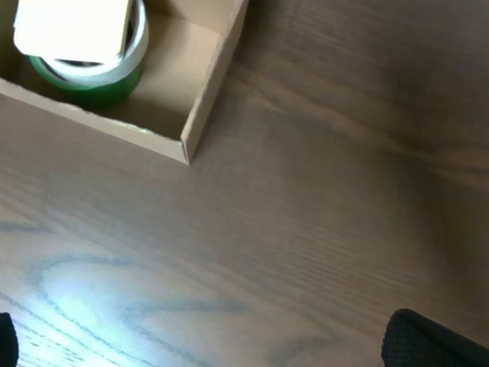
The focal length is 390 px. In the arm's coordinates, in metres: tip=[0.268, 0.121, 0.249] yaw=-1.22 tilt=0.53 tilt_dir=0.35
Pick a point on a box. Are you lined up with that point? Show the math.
Box: pixel (196, 14)
Where the gripper would land: (198, 267)
Offset right in the picture: about -0.003 m
Offset up in the picture: about 0.228 m
Picture right, in the arm's axes = (cos(yaw), sin(yaw)) = (cos(-1.22), sin(-1.22)) = (0.344, -0.939)
Picture up, in the arm's axes = (-sin(yaw), cos(yaw)) = (0.939, 0.344)
Move = offset right * picture right + offset up * picture up = -0.003 * (0.344, -0.939) + 0.228 * (0.939, 0.344) = (0.213, 0.081) m
Goal = tip + move = (0.268, 0.121) + (0.213, 0.081) = (0.481, 0.202) m
Length of the move = sqrt(0.213^2 + 0.081^2) = 0.228 m
Lined up (within 0.02 m)? 0.228 >= 0.02, so no
